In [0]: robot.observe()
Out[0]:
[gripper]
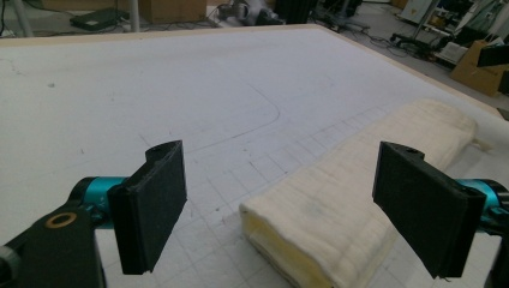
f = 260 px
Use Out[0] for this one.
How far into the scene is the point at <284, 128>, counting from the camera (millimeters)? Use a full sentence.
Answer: From the look of it, the point at <284, 128> is 262 millimetres from the camera.
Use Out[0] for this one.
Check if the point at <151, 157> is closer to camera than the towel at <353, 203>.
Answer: yes
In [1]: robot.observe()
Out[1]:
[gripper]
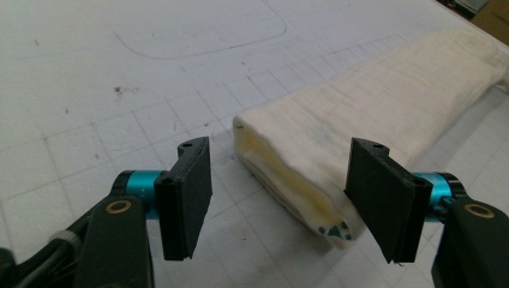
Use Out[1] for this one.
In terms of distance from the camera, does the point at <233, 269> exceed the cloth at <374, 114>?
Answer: no
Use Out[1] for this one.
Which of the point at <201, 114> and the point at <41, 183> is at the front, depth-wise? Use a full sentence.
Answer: Of the point at <41, 183> and the point at <201, 114>, the one nearer the lens is the point at <41, 183>.
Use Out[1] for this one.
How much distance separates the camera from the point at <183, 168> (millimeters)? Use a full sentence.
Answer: The point at <183, 168> lies at roughly 76 millimetres from the camera.
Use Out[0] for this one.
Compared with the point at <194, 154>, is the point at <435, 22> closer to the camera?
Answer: no
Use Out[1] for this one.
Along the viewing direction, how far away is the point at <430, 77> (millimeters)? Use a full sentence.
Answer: Seen from the camera, the point at <430, 77> lies at a depth of 198 millimetres.
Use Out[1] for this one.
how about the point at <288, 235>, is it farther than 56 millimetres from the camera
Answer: yes
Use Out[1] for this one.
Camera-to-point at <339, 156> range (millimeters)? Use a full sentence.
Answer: In camera coordinates, the point at <339, 156> has a depth of 111 millimetres.
